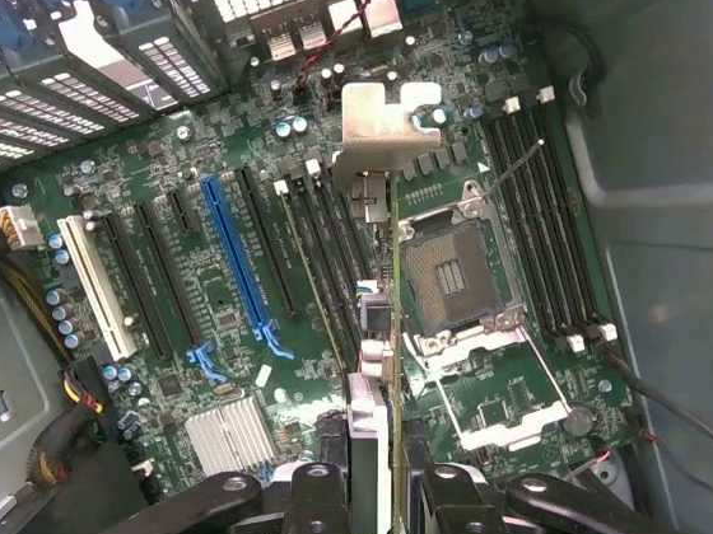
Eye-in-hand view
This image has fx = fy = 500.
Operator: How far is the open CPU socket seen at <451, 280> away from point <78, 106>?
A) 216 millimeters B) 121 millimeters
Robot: A
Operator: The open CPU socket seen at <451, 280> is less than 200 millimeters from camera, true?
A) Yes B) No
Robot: B
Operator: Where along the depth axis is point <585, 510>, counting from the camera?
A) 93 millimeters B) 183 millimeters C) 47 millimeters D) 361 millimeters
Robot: A
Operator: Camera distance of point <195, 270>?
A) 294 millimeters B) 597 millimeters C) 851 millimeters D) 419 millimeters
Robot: A
